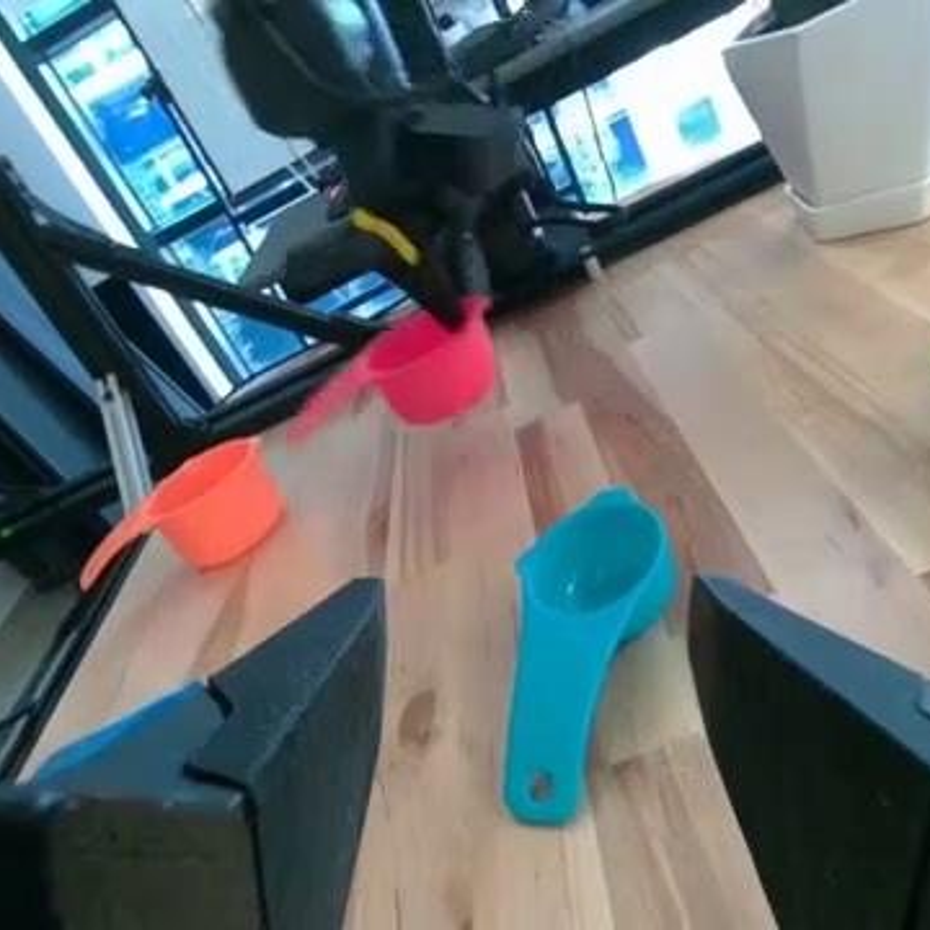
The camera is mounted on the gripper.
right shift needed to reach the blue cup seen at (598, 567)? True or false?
true
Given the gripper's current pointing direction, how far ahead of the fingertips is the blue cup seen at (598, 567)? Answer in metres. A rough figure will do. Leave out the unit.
0.22
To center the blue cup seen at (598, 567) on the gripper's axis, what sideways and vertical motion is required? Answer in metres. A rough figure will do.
0.04 right, 0.11 down
